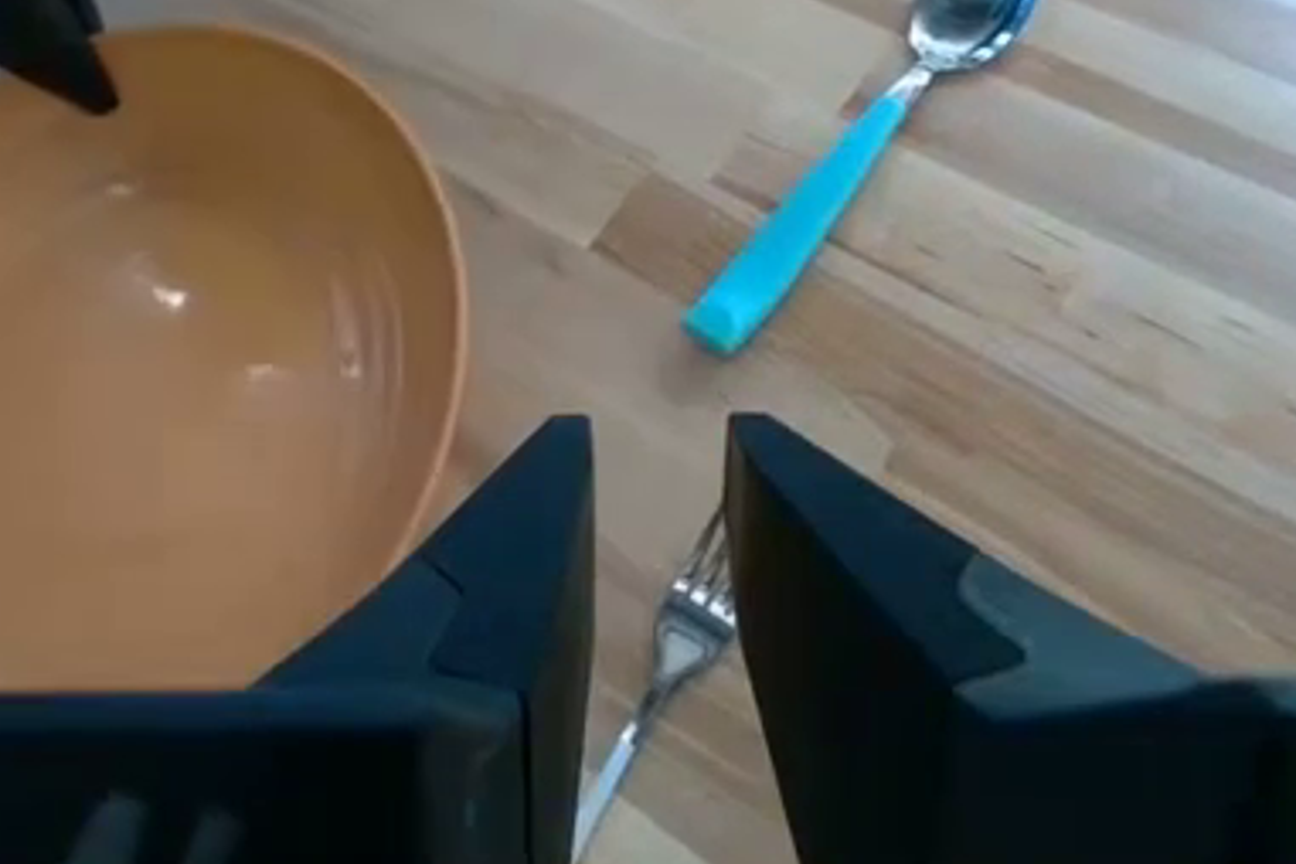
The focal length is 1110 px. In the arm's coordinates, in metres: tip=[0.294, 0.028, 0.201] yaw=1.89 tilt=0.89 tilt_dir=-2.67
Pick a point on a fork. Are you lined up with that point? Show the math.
Fork: at (692, 641)
Where the gripper would land if lowered vertically: (746, 737)
Offset right in the image ≈ -0.013 m
Offset up in the image ≈ 0.025 m
Image right, in the arm's axes = (cos(yaw), sin(yaw)) = (cos(1.89), sin(1.89)) = (-0.314, 0.949)
Image up, in the arm's axes = (-sin(yaw), cos(yaw)) = (-0.949, -0.314)
Move = offset right × image right + offset up × image up = -0.013 × (-0.314, 0.949) + 0.025 × (-0.949, -0.314) = (-0.020, -0.020) m
Goal = tip + move = (0.294, 0.028) + (-0.020, -0.020) = (0.274, 0.008) m
Length of the move = √((-0.020)² + (-0.020)²) = 0.028 m
Lined up (within 0.02 m)? 0.028 ≥ 0.02, so no
